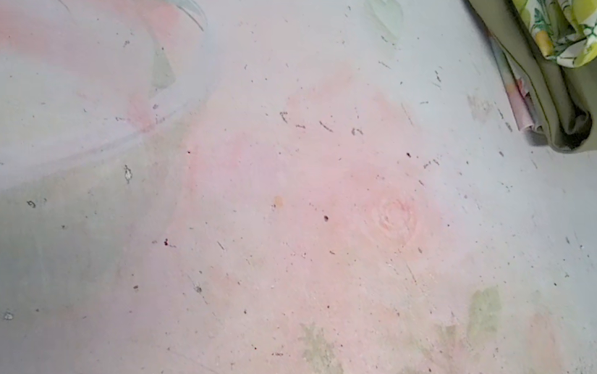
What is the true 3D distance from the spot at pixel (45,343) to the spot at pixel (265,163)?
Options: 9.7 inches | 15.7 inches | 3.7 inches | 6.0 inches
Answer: 6.0 inches
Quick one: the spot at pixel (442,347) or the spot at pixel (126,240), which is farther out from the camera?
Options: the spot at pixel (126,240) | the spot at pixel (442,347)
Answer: the spot at pixel (442,347)
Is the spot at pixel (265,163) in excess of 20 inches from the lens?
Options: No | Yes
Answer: No
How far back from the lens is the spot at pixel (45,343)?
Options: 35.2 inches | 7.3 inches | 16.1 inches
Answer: 7.3 inches
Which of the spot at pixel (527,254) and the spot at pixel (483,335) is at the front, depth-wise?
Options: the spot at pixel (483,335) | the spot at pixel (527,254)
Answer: the spot at pixel (483,335)
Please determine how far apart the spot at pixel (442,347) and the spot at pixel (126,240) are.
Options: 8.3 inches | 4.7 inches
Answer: 8.3 inches
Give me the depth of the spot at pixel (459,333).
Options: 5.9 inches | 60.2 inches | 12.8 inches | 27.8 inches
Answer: 12.8 inches
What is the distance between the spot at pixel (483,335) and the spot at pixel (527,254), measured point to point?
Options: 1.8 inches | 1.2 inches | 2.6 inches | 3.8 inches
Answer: 3.8 inches
